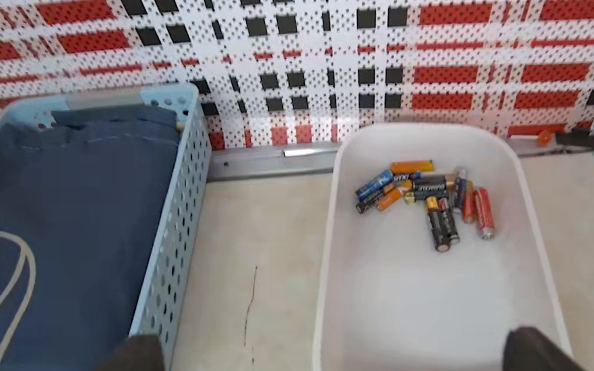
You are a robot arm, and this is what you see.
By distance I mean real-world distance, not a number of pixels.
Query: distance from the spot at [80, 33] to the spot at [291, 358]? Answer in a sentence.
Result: A string stretched from the spot at [80, 33] to the spot at [291, 358] would measure 35 centimetres.
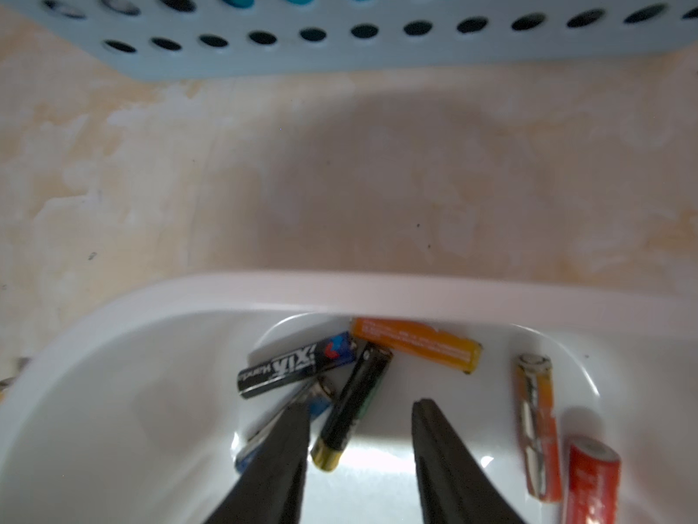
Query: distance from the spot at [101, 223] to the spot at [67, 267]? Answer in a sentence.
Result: A string stretched from the spot at [101, 223] to the spot at [67, 267] would measure 2 centimetres.
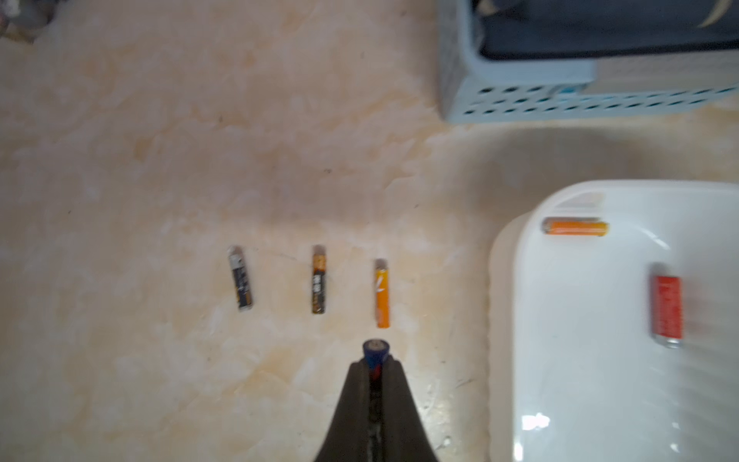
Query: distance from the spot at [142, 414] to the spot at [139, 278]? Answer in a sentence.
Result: A string stretched from the spot at [142, 414] to the spot at [139, 278] would measure 10 centimetres.
